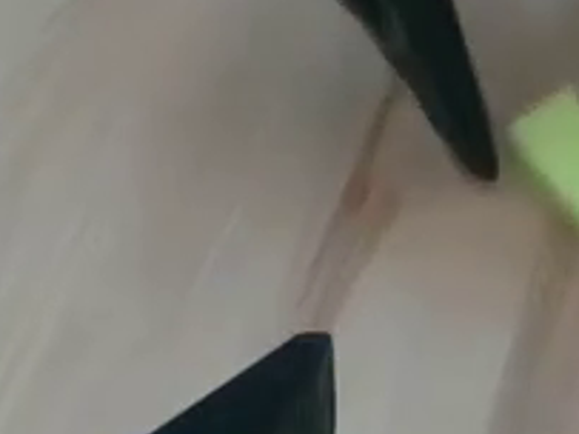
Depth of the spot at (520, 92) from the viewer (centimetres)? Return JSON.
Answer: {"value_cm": 22.2}
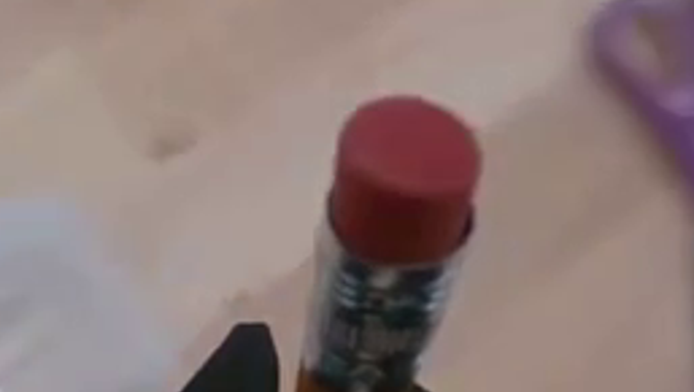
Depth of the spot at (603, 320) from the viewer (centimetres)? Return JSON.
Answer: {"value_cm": 27.6}
